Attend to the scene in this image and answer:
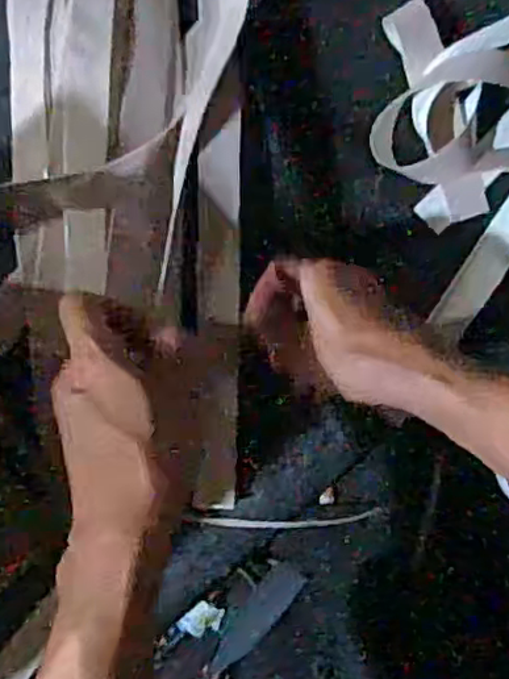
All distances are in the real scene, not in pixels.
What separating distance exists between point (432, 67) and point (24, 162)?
275 mm

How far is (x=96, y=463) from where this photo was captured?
350 millimetres

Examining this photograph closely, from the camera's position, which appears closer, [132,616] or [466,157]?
[132,616]

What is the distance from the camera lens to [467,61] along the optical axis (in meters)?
0.532

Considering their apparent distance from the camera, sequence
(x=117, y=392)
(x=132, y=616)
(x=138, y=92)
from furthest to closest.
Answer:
(x=138, y=92) → (x=117, y=392) → (x=132, y=616)

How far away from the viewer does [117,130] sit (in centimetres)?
50.7

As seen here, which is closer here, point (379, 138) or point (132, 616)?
point (132, 616)

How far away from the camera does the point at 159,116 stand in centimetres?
51.8

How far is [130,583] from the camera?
32.4 cm

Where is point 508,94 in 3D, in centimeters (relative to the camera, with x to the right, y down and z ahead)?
(17.3, -16.5, 53.4)

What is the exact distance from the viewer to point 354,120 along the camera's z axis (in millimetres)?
543

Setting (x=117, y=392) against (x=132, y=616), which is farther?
(x=117, y=392)

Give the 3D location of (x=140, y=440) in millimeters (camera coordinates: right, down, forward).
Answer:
(-51, 46, 352)

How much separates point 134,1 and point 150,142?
0.334 ft

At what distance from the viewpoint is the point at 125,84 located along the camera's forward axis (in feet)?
1.689

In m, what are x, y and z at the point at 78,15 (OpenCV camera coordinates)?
(-0.113, -0.208, 0.526)

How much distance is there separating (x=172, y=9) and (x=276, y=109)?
0.320 feet

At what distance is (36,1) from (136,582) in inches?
15.50

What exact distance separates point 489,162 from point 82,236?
0.918 ft

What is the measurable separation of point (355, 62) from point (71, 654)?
41.2 cm

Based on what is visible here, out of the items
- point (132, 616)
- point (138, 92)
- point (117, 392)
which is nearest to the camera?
point (132, 616)

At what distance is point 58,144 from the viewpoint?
513 millimetres

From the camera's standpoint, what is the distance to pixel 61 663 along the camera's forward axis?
315 millimetres
